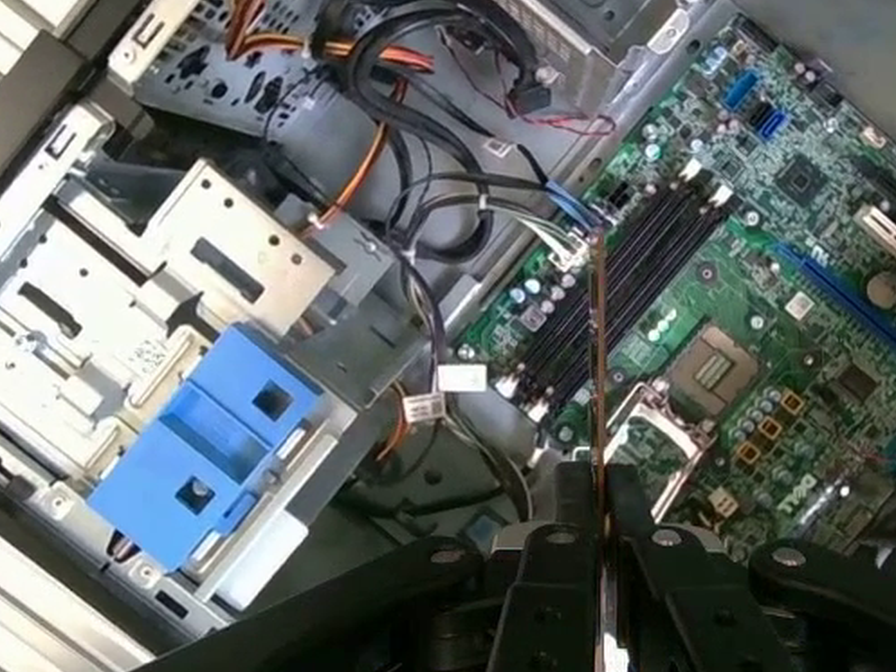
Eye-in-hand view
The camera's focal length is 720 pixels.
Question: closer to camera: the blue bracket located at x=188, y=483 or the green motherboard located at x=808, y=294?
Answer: blue bracket

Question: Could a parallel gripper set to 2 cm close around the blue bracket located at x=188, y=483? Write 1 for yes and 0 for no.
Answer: 0

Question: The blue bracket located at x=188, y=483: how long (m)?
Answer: 0.084

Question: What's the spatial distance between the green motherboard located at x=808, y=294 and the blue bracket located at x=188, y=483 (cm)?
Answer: 31.3

